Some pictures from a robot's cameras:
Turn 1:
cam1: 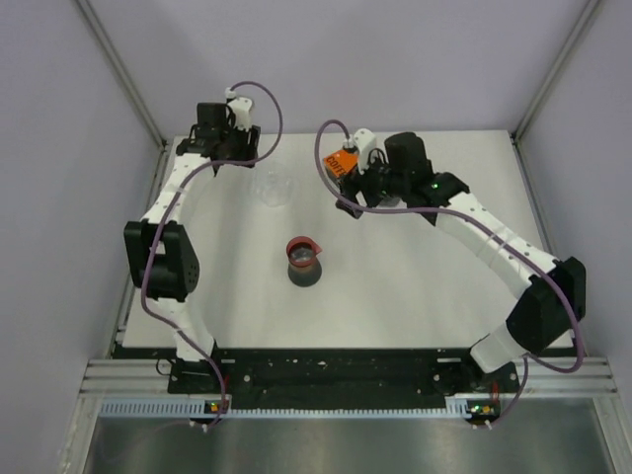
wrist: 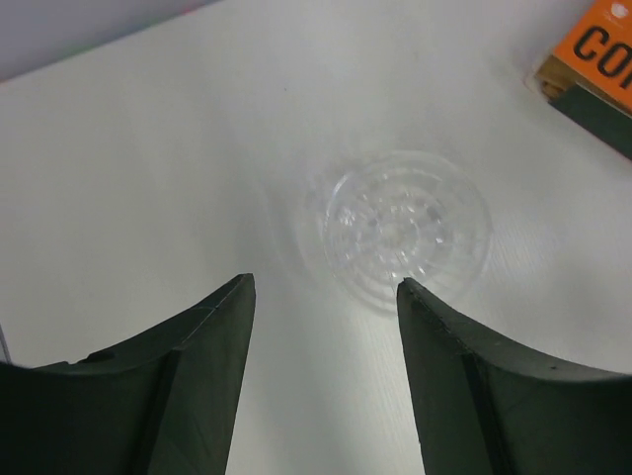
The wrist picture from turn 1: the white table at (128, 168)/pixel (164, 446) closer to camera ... pixel (164, 446)
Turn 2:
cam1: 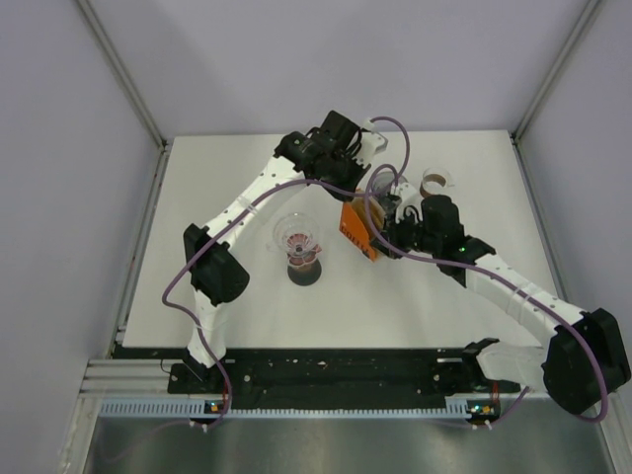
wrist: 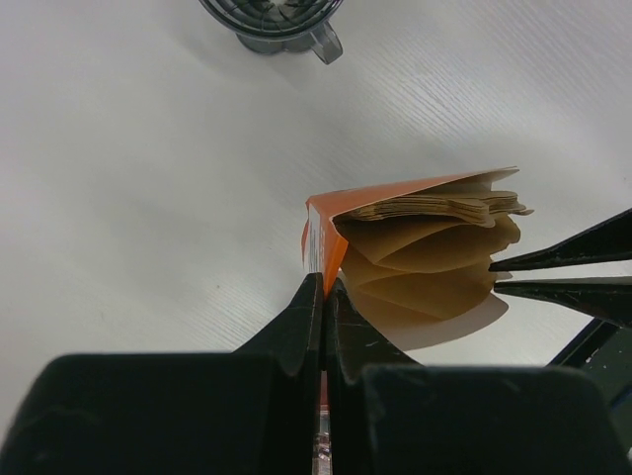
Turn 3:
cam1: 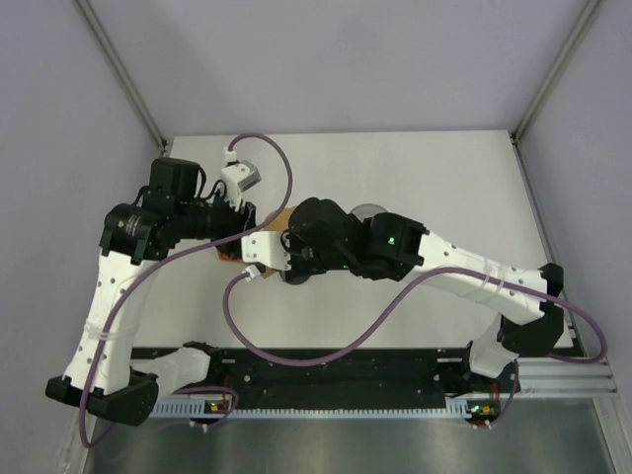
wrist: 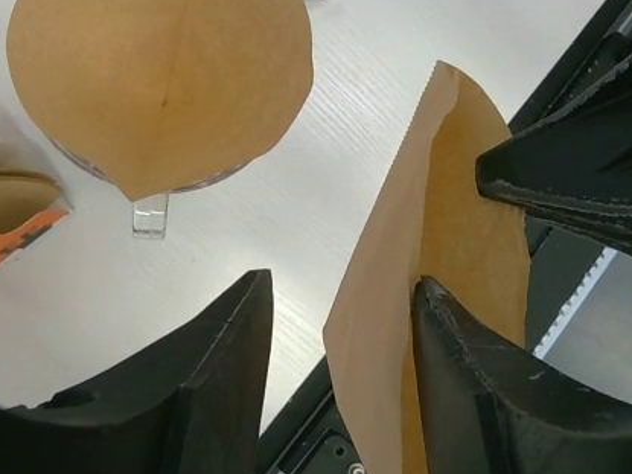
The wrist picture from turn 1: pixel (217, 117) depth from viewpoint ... 33.2 cm
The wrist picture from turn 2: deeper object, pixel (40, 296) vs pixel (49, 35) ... pixel (40, 296)
